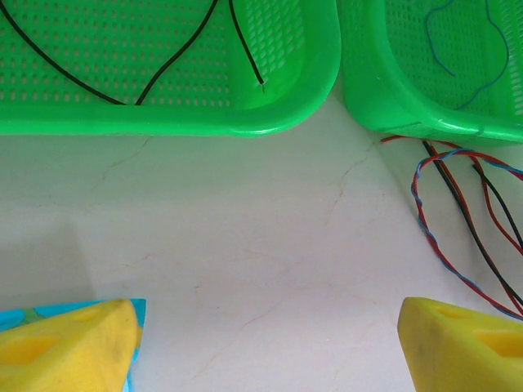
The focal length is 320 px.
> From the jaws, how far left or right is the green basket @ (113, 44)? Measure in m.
left by 0.118 m
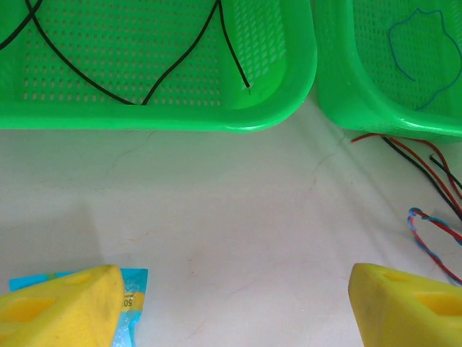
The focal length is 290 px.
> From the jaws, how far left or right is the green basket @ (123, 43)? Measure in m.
left by 0.105 m
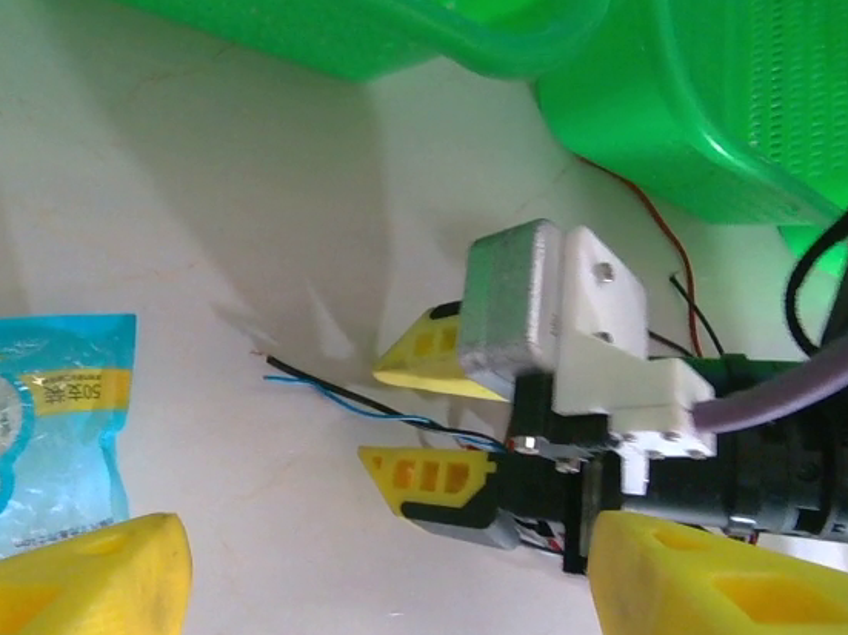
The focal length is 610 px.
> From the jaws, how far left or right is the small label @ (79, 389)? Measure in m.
left by 0.096 m
